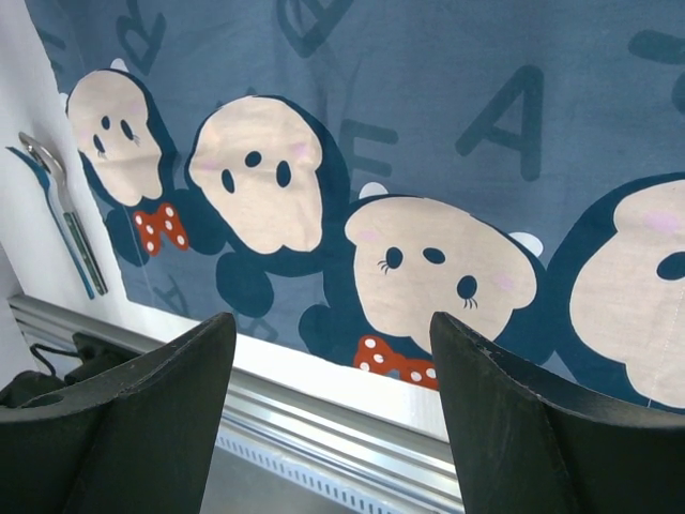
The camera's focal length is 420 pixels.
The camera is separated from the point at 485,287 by 285 mm.
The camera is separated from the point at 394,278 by 318 mm.
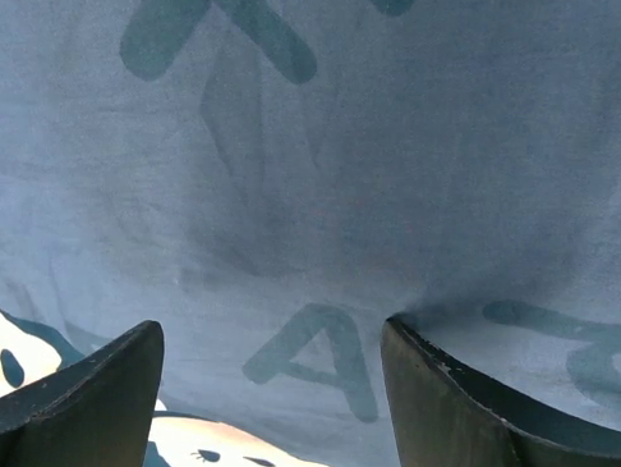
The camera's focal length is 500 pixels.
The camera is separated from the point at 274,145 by 116 mm.
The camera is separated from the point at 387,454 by 188 mm.
